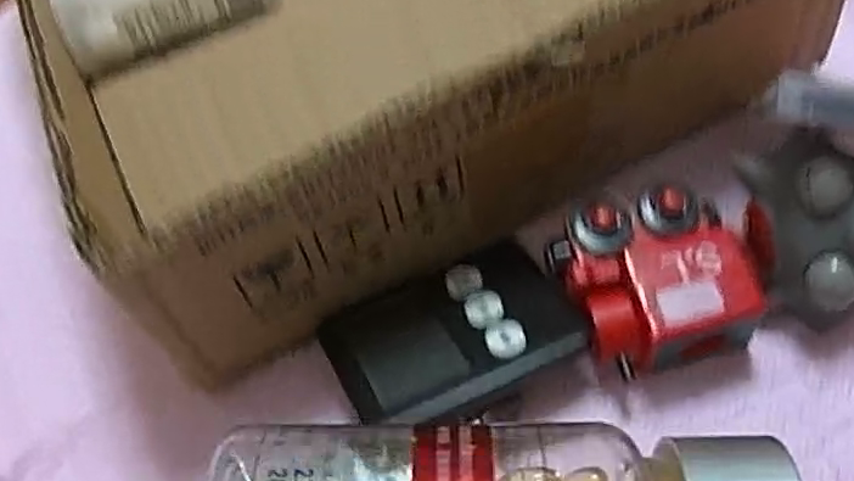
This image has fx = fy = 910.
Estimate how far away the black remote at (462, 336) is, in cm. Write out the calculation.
Real size ~ 6.8 cm
Edge pixels: (346, 395), (562, 287)
Apparent size = sqrt((562 - 346)**2 + (395 - 287)**2) = 241 px
Distance from the camera = focal length * real size / apparent size = 910 * 6.8 / 241 = 25.7 cm
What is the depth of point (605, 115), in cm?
25.7
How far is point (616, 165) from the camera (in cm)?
28.5
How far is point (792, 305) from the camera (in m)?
0.257
